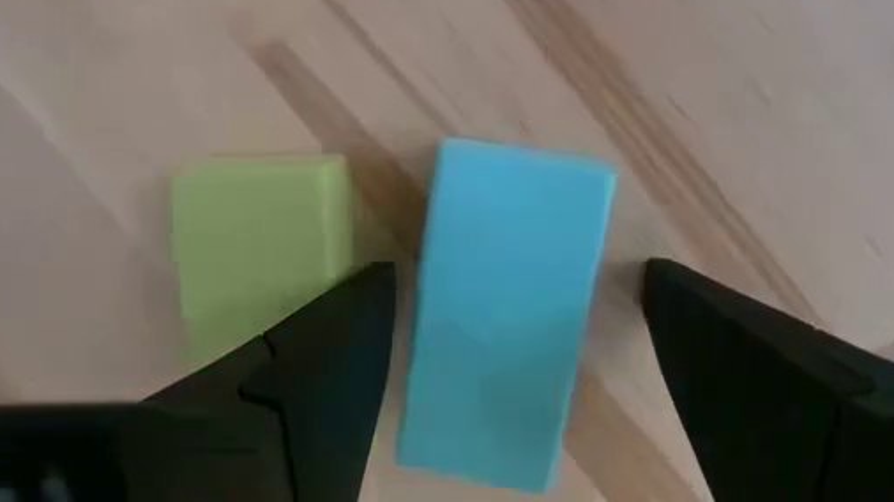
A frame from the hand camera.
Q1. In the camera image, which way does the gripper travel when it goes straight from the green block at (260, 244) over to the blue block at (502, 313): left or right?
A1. right

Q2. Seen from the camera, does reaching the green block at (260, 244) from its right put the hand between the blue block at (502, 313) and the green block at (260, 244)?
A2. yes

